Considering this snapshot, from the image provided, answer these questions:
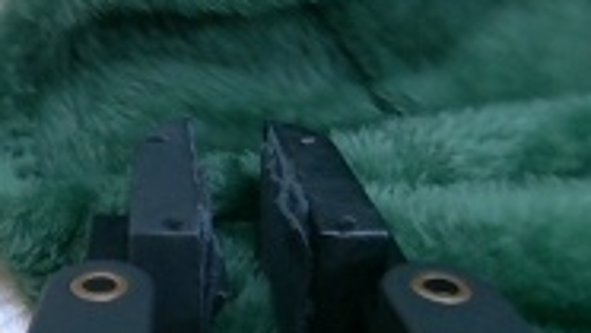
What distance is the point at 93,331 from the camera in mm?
62

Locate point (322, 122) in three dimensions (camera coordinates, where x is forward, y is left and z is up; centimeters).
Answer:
(11.4, -0.4, 0.7)

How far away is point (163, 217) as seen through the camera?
77 mm

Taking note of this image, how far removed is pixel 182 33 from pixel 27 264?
4.5 cm

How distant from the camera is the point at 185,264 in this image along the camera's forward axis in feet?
0.247

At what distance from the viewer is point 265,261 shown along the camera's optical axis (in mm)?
95

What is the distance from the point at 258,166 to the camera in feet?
0.334

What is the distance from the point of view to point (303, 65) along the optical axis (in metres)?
0.117

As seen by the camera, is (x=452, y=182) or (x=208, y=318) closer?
(x=208, y=318)

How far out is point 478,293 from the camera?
75 mm

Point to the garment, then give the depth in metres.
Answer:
(475,93), 0.127 metres

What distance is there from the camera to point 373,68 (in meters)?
0.120

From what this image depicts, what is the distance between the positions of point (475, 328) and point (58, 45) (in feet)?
0.226

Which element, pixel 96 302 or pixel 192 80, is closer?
pixel 96 302

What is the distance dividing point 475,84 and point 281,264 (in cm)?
5.8

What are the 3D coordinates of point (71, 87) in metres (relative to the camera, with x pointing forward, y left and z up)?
(0.102, 0.034, 0.012)

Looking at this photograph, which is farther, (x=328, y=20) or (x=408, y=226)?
(x=328, y=20)

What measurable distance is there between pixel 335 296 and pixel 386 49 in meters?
0.055
